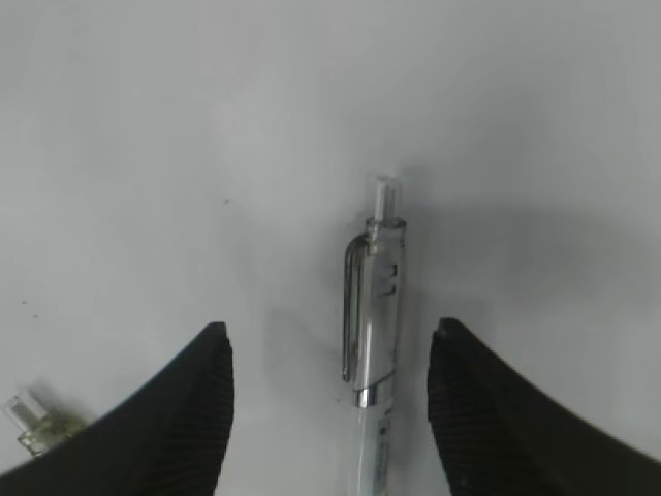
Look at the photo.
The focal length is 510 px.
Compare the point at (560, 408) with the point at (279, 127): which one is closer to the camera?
the point at (560, 408)
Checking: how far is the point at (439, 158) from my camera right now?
13.2 cm
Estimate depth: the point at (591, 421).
14.0 cm
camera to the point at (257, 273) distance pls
14.8 cm
